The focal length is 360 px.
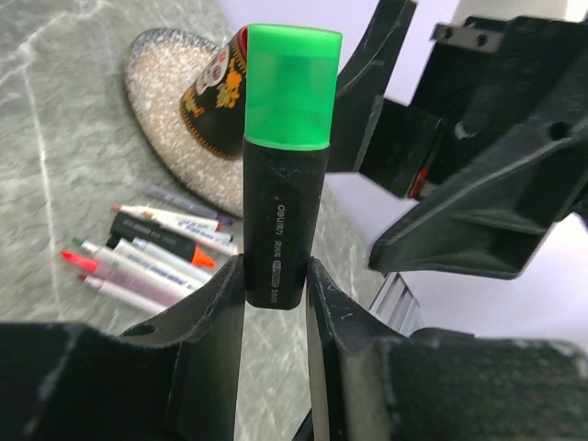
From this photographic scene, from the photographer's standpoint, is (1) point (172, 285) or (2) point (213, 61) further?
(2) point (213, 61)

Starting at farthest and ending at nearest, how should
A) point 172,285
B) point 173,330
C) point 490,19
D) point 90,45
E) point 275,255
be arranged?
point 90,45 > point 172,285 > point 490,19 > point 275,255 > point 173,330

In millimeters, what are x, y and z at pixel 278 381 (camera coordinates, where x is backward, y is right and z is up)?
(-361, -14, -160)

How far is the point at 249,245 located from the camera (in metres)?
0.13

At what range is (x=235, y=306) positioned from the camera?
10.9 cm

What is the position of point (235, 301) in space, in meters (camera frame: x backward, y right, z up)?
(-0.109, -0.017, -0.024)

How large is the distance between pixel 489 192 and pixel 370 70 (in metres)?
0.09

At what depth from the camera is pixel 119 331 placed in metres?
0.27

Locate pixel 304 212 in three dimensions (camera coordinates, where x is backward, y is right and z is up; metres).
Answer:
(-0.118, 0.004, 0.003)

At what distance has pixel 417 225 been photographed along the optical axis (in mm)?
123

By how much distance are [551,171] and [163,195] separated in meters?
0.30

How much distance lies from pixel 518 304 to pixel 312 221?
2.008 feet

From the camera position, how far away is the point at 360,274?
0.57m

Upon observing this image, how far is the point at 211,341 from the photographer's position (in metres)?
0.08

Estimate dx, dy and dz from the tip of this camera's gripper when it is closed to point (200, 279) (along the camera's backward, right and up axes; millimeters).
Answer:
(-177, -78, -34)

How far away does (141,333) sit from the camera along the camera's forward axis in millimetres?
72

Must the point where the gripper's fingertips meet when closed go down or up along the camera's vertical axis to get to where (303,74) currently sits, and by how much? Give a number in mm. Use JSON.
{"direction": "up", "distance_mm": 56}

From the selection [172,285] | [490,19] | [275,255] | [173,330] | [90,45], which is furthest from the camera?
[90,45]

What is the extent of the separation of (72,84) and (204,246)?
195mm

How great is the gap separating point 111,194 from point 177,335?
0.28m

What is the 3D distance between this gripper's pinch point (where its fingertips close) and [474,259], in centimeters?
8.4

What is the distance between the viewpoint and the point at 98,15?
0.40 metres

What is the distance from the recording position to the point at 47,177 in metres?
0.28

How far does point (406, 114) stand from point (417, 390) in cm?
19.3

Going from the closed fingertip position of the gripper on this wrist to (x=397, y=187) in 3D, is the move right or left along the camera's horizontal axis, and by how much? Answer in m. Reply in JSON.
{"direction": "right", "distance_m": 0.067}

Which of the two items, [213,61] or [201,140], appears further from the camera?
[201,140]

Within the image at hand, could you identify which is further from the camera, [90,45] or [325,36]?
[90,45]
